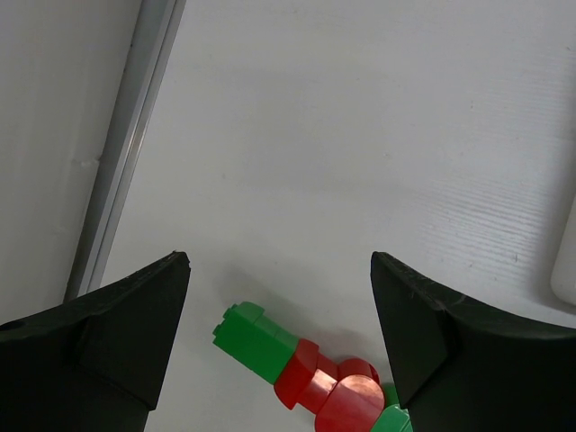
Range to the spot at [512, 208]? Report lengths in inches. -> Its depth is about 11.2 inches.
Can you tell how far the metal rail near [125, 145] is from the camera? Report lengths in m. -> Around 0.429 meters.
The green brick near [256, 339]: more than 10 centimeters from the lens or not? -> Yes.
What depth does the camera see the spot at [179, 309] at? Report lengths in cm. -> 14.1 centimeters.
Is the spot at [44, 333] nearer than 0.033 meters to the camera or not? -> No.
